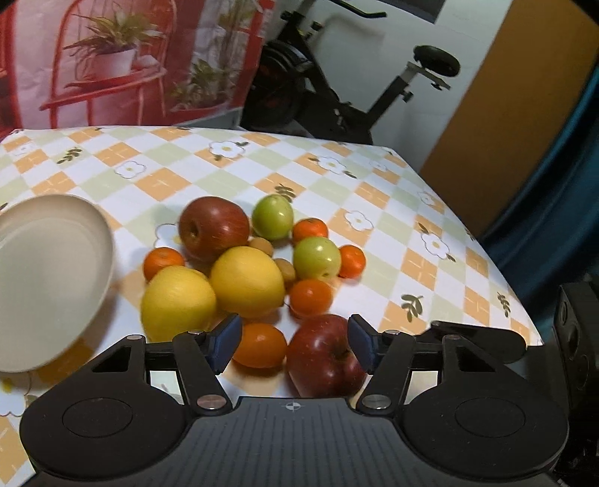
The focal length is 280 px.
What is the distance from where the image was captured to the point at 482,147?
2.242ft

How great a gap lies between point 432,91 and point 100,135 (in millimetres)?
1405

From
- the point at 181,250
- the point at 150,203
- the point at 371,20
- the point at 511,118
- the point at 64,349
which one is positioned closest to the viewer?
the point at 64,349

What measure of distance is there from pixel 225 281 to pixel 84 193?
236mm

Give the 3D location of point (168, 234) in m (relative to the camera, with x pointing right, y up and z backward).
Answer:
(-0.131, 0.020, -0.272)

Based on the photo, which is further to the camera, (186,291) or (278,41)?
(278,41)

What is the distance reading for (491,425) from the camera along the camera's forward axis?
43 mm

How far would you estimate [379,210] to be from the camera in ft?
1.376

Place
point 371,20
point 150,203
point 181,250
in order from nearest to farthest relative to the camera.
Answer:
point 181,250, point 150,203, point 371,20

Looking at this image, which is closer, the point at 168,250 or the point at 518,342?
the point at 518,342

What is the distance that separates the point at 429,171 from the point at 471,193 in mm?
162

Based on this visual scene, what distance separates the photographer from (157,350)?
0.088 meters

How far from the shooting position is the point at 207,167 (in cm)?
36.9

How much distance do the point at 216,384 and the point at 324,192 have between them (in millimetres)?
367

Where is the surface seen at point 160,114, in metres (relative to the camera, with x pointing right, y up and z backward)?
(-0.497, 0.515, -0.864)

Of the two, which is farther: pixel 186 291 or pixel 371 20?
pixel 371 20

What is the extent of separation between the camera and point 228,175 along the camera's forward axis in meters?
0.370

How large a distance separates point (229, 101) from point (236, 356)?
1257mm

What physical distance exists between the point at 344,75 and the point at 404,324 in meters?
1.437

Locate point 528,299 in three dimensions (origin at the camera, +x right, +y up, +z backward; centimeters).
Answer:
(60.5, -12.0, -52.8)

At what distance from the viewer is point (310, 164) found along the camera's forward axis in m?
0.451

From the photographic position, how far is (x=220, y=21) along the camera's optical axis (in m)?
0.761

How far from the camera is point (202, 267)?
26.0 centimetres
